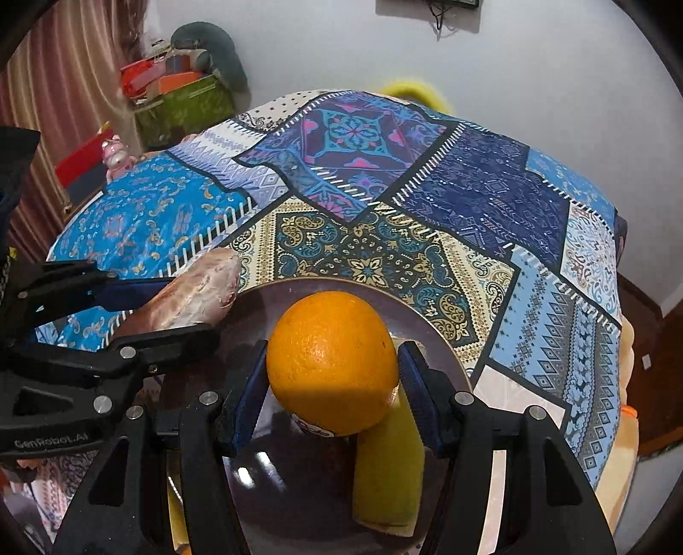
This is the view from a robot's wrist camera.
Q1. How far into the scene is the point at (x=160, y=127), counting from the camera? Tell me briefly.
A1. Maybe 38.3 inches.

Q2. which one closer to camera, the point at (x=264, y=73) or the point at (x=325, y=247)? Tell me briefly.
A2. The point at (x=325, y=247), I think.

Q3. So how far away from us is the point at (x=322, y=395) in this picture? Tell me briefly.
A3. Maybe 3.3 inches.

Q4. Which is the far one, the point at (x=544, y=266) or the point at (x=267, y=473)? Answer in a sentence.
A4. The point at (x=544, y=266) is more distant.

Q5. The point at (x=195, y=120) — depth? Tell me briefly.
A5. 40.8 inches from the camera.

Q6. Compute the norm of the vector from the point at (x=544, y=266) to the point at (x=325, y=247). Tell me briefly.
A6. Approximately 9.0 inches.

